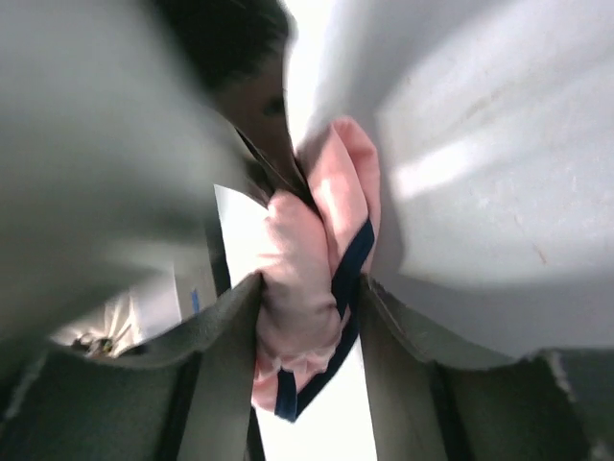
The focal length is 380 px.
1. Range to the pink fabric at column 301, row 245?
About 14 cm.
